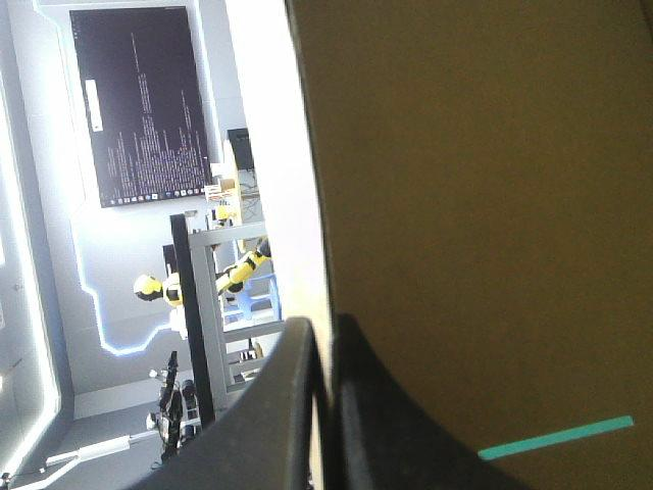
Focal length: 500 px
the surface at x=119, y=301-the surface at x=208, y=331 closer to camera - The surface at x=208, y=331
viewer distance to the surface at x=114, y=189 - 5.47 m
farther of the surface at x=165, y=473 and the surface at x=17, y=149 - The surface at x=17, y=149
